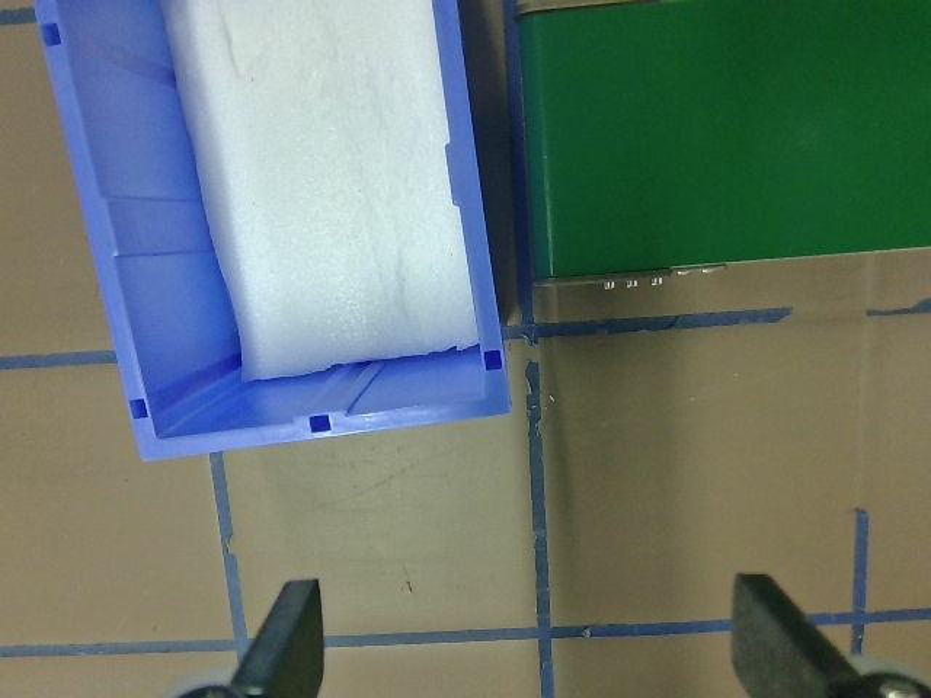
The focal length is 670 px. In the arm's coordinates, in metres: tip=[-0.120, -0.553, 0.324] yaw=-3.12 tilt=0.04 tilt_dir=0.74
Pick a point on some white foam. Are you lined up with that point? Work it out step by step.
White foam: pixel (314, 109)
Spot straight below the gripper: (506, 411)
Error right in the image ~ -0.117 m
Error up in the image ~ 0.176 m
Image right, in the arm's axes = (cos(yaw), sin(yaw)) = (cos(-3.12), sin(-3.12)) = (-1.000, -0.022)
Image up, in the arm's axes = (-sin(yaw), cos(yaw)) = (0.022, -1.000)
Move = error right * image right + error up * image up = -0.117 * (-1.000, -0.022) + 0.176 * (0.022, -1.000) = (0.121, -0.173) m
New position = tip + move = (-0.120, -0.553) + (0.121, -0.173) = (0.001, -0.726) m
Length of the move = sqrt(0.121**2 + (-0.173)**2) = 0.211 m
Lined up (within 0.02 m)? 0.211 >= 0.02, so no
